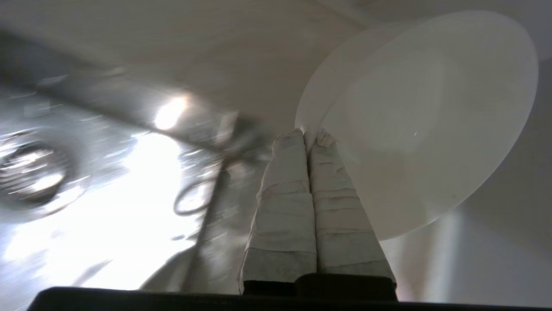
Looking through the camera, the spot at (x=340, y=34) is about 28.1 cm away.
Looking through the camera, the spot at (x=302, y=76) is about 30.3 cm away.
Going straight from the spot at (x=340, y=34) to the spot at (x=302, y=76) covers 5.7 cm.
